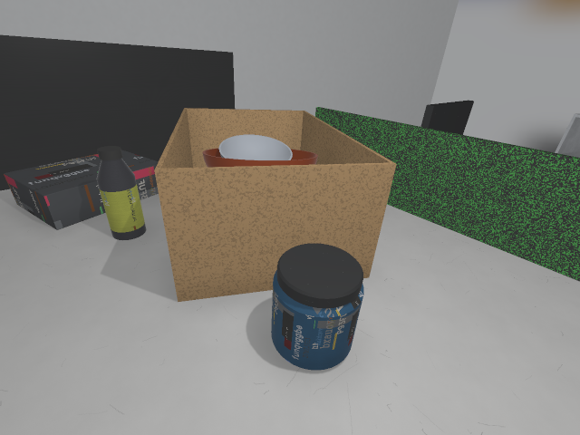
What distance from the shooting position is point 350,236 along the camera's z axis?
36.9cm

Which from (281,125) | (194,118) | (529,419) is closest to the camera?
(529,419)

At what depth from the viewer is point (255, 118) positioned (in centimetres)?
63.3

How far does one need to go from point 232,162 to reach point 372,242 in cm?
22.2

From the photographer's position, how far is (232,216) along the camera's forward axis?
1.036 feet

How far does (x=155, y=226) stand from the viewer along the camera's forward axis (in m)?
0.506

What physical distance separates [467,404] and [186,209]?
1.074 ft

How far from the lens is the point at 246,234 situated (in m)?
0.331

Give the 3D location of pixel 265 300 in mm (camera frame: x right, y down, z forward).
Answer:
(-32, 105, 365)

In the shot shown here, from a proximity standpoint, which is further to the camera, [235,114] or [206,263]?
[235,114]

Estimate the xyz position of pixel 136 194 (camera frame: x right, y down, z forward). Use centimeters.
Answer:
(-24.1, -3.6, 45.1)

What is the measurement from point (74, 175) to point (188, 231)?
1.198 feet

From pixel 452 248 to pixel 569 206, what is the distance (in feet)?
1.384

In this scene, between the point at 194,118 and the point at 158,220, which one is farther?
the point at 194,118

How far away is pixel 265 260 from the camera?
356 millimetres

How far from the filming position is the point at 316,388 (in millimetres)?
270

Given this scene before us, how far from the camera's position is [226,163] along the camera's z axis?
413 mm

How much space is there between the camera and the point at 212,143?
2.090 feet

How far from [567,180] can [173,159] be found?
842 mm

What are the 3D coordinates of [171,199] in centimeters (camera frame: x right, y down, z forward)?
(-12.0, -1.8, 29.1)

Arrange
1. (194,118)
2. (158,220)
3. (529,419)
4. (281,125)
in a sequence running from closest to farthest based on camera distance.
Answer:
(529,419) → (158,220) → (194,118) → (281,125)

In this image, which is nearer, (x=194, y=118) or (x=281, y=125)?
(x=194, y=118)

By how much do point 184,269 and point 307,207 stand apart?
0.526ft
